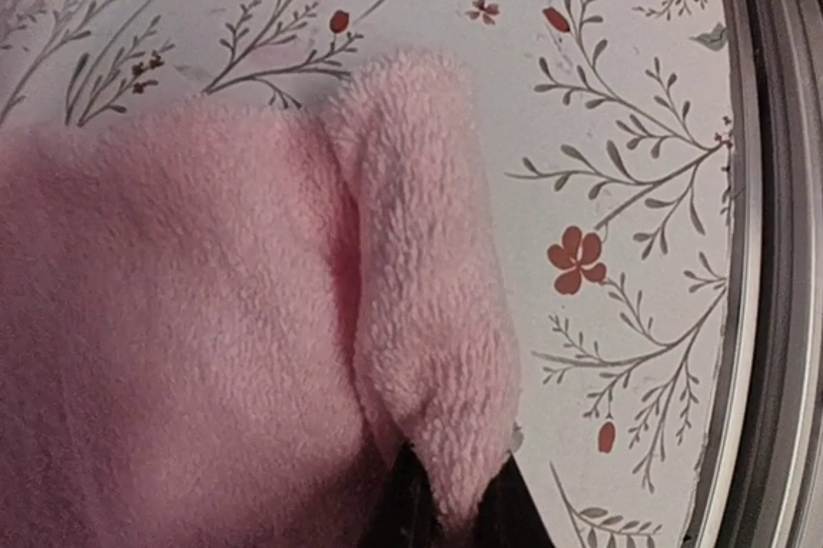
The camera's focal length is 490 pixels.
what's the forward distance to the pink towel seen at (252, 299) from the fingertips along the gripper's pointing direction
Give it in metres. Answer in JSON.
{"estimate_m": 0.016}
Work out how far left or right the pink towel is from the claw. Give it in metres. Answer in JSON. Count right as positive.
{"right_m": -0.042}
